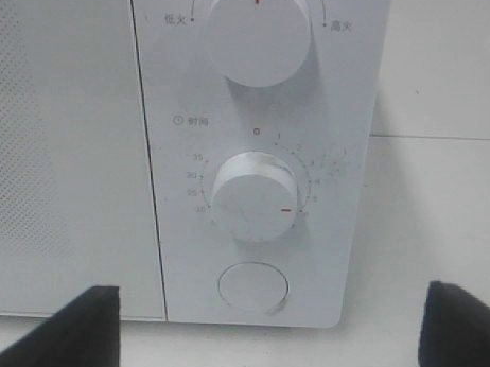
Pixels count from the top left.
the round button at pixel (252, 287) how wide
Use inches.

1.4

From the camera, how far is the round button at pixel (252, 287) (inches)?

10.5

